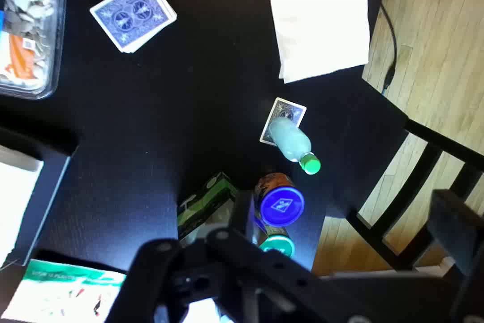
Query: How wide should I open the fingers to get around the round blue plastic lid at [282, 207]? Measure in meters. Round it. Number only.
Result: 0.09
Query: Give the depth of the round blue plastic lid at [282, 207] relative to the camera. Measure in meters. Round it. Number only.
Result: 0.66
